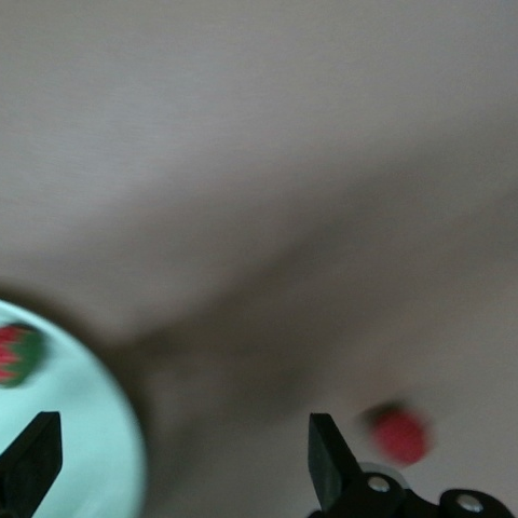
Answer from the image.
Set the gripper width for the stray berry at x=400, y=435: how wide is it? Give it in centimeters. About 3 cm
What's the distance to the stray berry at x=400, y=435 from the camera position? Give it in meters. About 0.24 m
